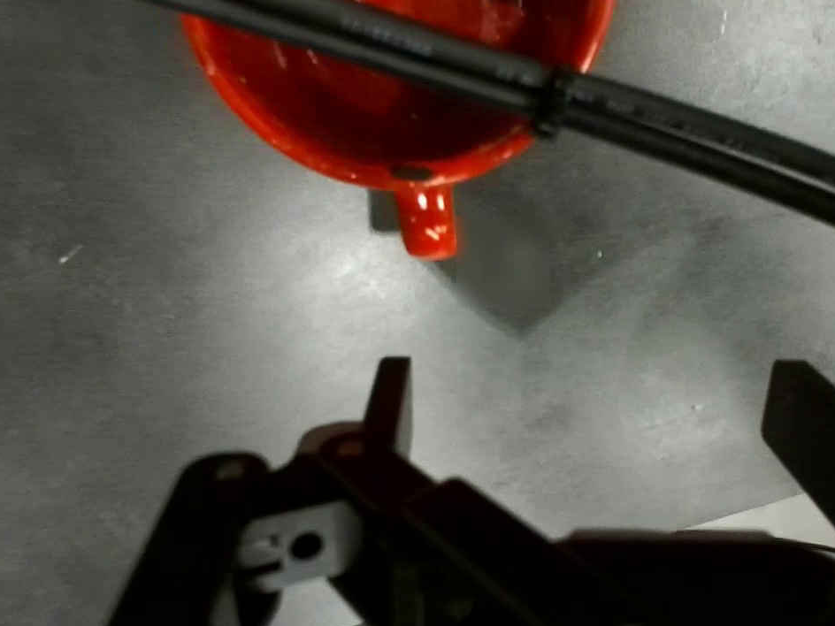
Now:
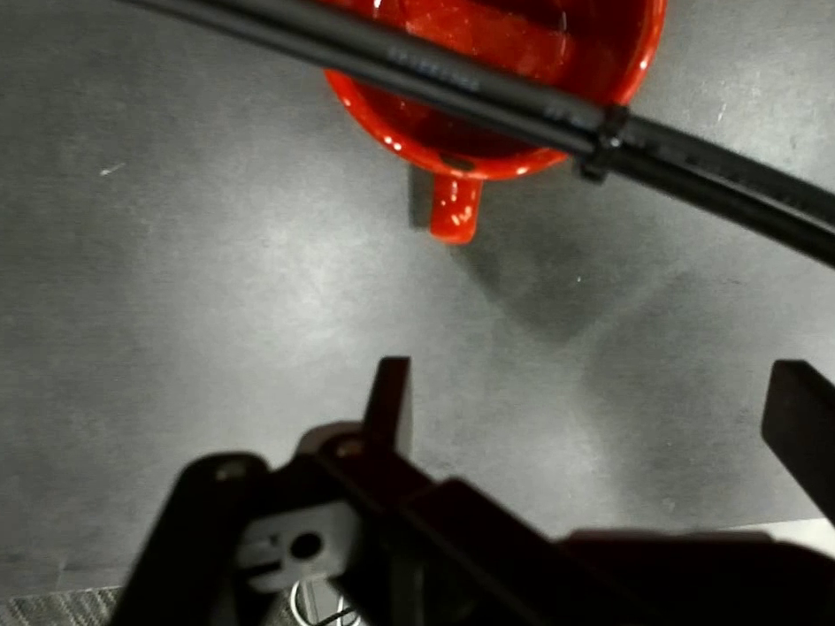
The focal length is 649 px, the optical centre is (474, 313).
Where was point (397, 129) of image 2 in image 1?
[335, 151]
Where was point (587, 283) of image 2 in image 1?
[610, 256]
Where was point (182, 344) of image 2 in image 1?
[192, 419]
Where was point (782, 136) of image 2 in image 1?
[802, 32]
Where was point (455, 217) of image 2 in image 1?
[432, 231]
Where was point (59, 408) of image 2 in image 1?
[88, 510]
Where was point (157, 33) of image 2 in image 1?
[73, 97]
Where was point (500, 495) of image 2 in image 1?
[566, 503]
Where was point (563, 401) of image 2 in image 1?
[613, 390]
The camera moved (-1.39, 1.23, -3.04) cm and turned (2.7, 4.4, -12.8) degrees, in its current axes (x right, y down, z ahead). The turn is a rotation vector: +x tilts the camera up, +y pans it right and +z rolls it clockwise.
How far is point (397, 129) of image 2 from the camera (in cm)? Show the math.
Same point in image 1: (335, 151)
Lens distortion: small
Without the rotation = (335, 151) rotated by (-2.7, -4.4, 12.8) degrees = (321, 148)
Parallax in x = 321 - 397 = -76 px
Pixels from centre = 321 - 474 = -153 px
Depth = (focal length * move right - pixels from centre * move ahead) / parallax = (649 * (-1.39) - (-153) * (-3.04)) / (-76) = (-902.11 - 465.12) / (-76) = -1367.23 / (-76) = 18.0 cm
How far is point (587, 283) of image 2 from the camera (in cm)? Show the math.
Same point in image 1: (610, 256)
Lens distortion: small
Without the rotation = (610, 256) rotated by (-2.7, -4.4, 12.8) degrees = (565, 313)
Parallax in y = 313 - 283 = 30 px
Pixels from centre = 313 - 313 = 0 px
Depth = (focal length * move down - pixels from centre * move ahead) / parallax = (649 * 1.23 - 0 * (-3.04)) / 30 = (798.27 - 0) / 30 = 798.27 / 30 = 26.6 cm
